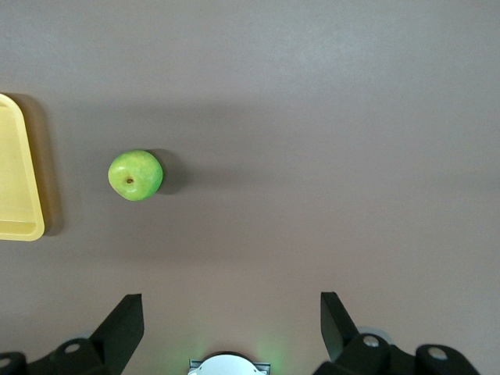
- Which direction, left or right, aligns the end effector with the apple at x=136, y=172?
(a) left
(b) right
- (a)
- If I'm looking through this camera, how far away is the apple at x=136, y=172?
(a) 46 cm
(b) 84 cm
- (a)
- Please report the up or down distance, in the wrist camera image, between the gripper's pointing line and the apple at x=136, y=172.
(a) down: 5 cm
(b) up: 5 cm
- (b)
